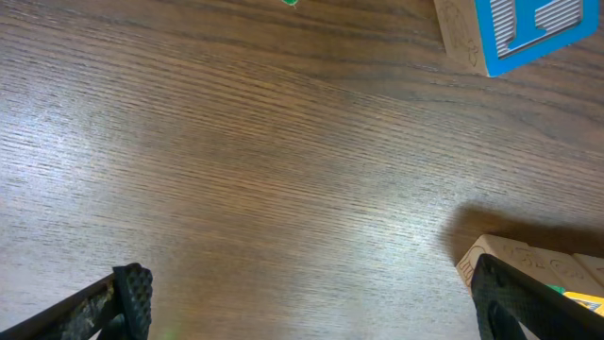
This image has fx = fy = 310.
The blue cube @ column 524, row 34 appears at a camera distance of 9cm.
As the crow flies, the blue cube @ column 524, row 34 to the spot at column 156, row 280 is 13cm.
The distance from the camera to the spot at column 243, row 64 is 12cm.
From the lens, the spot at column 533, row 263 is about 16cm away.
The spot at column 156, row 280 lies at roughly 9cm from the camera.
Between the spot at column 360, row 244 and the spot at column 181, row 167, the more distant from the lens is the spot at column 360, row 244.
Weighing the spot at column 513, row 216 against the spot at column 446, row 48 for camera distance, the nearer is the spot at column 446, row 48.
